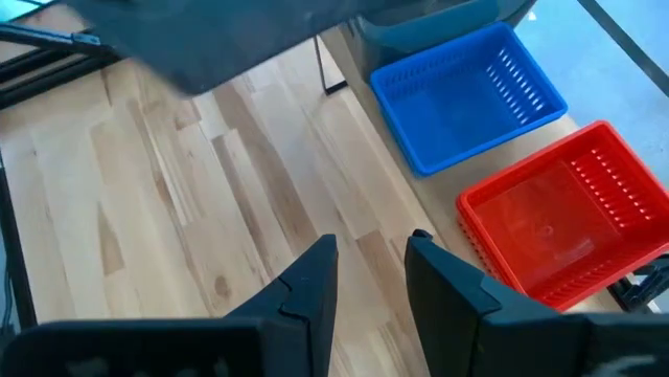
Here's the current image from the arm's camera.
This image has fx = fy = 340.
Relative to the camera, point (8, 130) sits at a depth of 572mm.
The estimated depth of point (394, 264) from the camera is 482mm.
Seen from the camera, point (235, 276) lies at a depth of 482mm.
In camera coordinates, point (441, 334) has a depth of 77mm.
Measured from the camera, point (369, 27) is 311mm away.
In camera coordinates, point (317, 334) has a depth of 66mm.
Point (445, 316) appears at a camera distance of 74mm.
